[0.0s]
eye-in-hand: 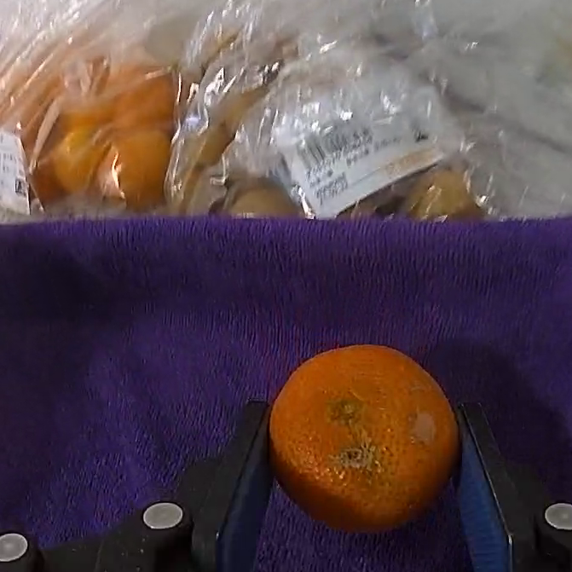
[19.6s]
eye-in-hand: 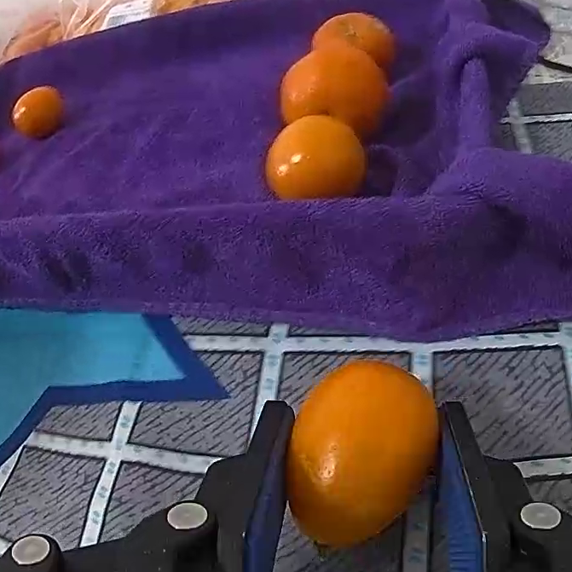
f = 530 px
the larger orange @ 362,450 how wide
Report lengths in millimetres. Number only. 29
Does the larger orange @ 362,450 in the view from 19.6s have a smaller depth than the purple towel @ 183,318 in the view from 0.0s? Yes
